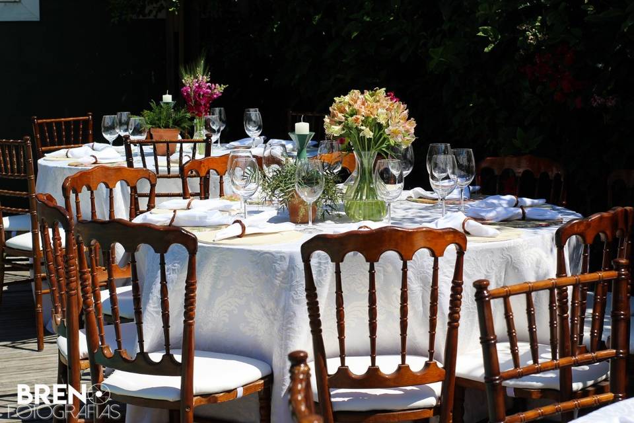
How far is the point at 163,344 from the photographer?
14.9 feet

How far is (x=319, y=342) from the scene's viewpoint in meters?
3.97

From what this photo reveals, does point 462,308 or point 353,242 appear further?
point 462,308

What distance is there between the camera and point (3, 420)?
5.87 meters

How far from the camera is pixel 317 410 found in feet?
13.6

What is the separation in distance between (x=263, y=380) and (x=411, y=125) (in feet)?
4.17

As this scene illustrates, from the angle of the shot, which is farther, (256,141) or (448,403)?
(256,141)

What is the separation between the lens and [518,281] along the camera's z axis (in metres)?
4.61

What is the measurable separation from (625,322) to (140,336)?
1.49 m

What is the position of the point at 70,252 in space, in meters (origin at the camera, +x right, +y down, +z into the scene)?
(-0.74, 0.12, 4.31)

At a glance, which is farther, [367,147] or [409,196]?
[409,196]

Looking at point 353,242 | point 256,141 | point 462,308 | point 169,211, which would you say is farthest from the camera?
point 256,141

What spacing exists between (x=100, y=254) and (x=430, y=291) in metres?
4.68

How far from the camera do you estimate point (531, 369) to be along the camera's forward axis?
2913 millimetres

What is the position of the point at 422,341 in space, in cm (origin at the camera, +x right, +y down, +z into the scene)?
(33, 40, 443)

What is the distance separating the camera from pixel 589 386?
14.0ft

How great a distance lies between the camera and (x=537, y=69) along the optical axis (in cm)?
684

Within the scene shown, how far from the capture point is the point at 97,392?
423 cm

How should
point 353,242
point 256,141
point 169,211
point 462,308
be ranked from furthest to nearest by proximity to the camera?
point 256,141 → point 169,211 → point 462,308 → point 353,242

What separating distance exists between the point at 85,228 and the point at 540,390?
141 cm

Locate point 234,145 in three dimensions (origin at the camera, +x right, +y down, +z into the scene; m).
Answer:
(-0.55, -0.44, 9.52)

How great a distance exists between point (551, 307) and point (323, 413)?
707mm

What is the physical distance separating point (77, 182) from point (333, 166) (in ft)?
4.13
